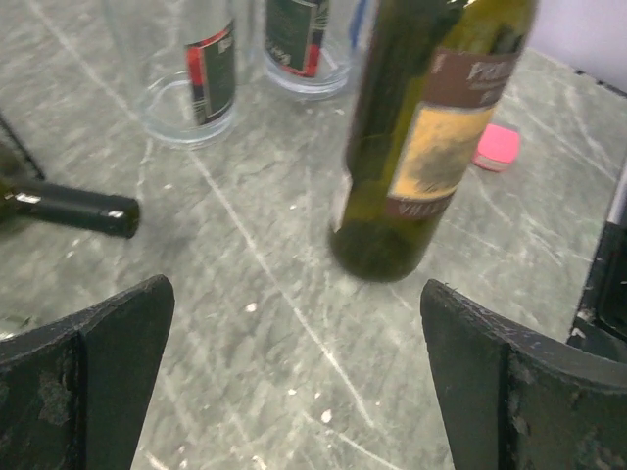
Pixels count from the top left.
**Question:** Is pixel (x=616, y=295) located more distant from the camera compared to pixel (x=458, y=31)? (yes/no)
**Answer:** yes

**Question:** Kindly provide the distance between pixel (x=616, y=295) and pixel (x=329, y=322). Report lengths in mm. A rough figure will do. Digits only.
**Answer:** 250

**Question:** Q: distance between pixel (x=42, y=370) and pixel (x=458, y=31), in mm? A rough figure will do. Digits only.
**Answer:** 193

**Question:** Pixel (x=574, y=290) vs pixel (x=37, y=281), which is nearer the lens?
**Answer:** pixel (x=37, y=281)

